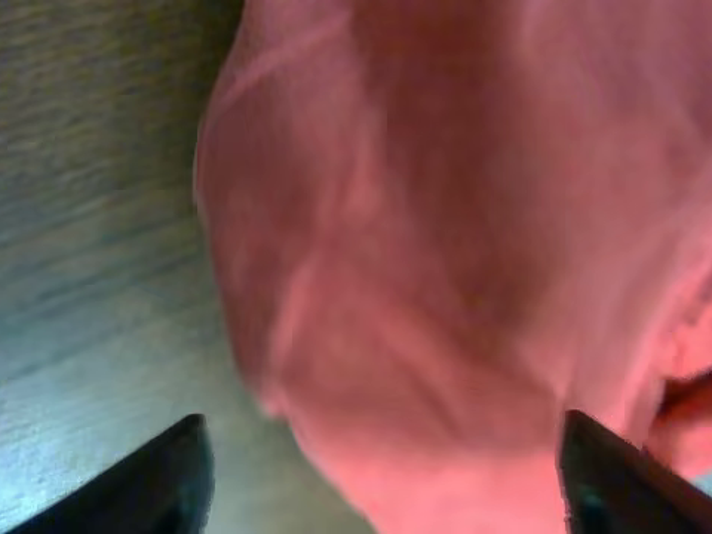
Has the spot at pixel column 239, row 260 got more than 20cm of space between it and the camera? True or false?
False.

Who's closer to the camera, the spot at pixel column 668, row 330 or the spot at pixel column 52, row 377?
spot at pixel column 52, row 377

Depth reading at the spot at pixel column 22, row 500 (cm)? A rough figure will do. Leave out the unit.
12

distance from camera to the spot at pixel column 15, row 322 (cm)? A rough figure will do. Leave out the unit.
11

